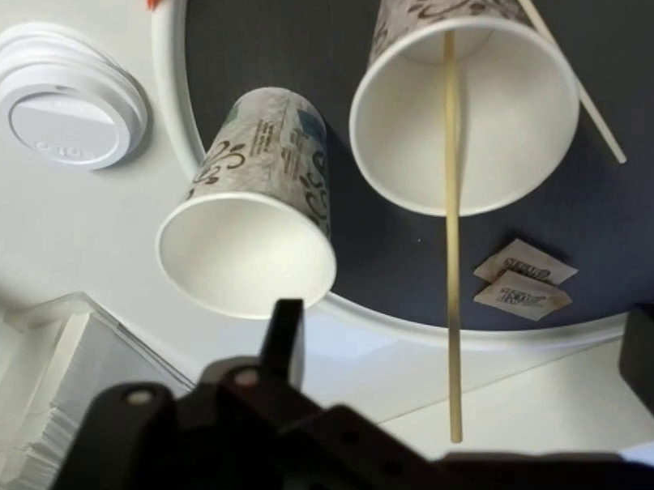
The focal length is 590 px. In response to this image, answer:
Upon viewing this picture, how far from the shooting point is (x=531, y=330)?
1.643 ft

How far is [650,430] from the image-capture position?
48.2cm

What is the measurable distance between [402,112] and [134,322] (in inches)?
15.76

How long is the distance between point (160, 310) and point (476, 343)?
287 mm

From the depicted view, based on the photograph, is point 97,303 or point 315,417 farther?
point 97,303

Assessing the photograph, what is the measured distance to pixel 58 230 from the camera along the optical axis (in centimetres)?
47.8

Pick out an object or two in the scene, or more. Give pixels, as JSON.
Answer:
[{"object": "clear holder", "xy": [46, 402]}]

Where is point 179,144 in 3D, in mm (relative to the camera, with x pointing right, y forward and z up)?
(-92, 379, 63)

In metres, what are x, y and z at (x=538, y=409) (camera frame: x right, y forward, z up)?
(0.203, 0.560, -0.158)

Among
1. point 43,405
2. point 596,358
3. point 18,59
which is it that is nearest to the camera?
point 18,59

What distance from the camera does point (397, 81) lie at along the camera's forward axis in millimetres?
252

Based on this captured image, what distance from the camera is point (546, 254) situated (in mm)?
427

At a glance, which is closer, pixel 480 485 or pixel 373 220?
pixel 480 485

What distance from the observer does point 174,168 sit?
424 millimetres

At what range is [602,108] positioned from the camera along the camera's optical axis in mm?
344

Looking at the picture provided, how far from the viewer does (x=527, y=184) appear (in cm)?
23.9

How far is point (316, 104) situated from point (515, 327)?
26.7 centimetres

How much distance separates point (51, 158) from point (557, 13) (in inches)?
12.60
